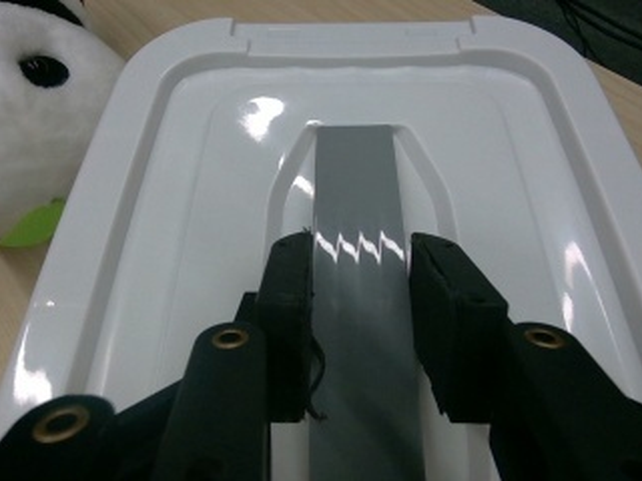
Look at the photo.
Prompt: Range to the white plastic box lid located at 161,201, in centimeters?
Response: The white plastic box lid located at 161,201 sits about 17.8 cm away.

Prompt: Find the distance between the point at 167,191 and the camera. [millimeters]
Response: Depth: 180 mm.

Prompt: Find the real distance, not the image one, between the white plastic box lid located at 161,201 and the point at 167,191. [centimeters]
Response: Just about 0.5 cm.

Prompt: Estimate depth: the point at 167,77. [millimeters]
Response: Maybe 205 mm.

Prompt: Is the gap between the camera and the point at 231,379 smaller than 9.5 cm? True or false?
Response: True.

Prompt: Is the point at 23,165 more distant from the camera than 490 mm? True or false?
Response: False.

